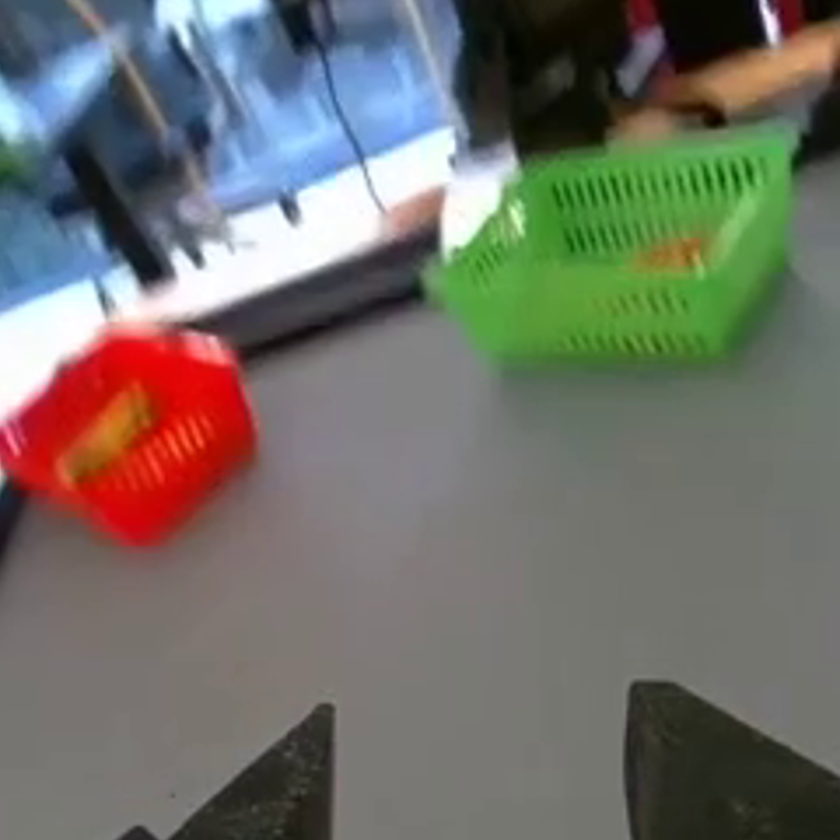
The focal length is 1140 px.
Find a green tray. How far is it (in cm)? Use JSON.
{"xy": [547, 288], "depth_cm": 51.6}
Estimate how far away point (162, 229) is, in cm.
246.3
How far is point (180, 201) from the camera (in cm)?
257.5
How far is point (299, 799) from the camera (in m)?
0.081
